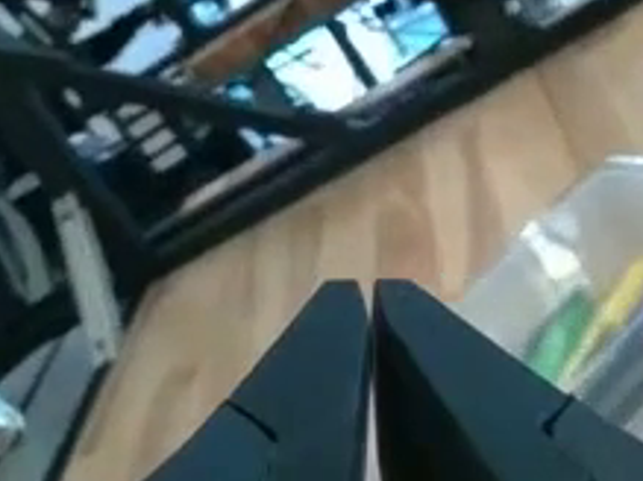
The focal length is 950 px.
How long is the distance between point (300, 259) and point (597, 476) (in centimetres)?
60.9

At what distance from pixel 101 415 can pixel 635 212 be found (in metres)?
0.389

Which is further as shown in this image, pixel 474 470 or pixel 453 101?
pixel 453 101

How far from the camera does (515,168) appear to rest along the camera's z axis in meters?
0.594

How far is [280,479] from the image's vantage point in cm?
6.4

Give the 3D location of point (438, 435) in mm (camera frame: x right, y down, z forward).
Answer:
(9, 16, 79)

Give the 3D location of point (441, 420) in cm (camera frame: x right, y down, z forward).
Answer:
(1.0, 1.4, 7.8)

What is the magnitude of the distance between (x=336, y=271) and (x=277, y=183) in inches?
6.97

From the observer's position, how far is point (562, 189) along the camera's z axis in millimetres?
535

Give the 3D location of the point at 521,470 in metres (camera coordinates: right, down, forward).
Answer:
(0.013, 0.015, 0.066)

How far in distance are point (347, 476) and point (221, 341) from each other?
579 millimetres

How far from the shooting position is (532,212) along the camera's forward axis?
53.1cm

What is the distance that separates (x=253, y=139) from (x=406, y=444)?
29.49 inches

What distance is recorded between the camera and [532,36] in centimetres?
71.9

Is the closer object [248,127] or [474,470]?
[474,470]

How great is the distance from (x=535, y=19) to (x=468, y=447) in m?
0.682

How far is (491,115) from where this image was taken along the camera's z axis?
0.681m

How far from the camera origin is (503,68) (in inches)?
28.71

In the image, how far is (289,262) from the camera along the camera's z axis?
679 millimetres

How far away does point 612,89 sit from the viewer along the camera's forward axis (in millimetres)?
603
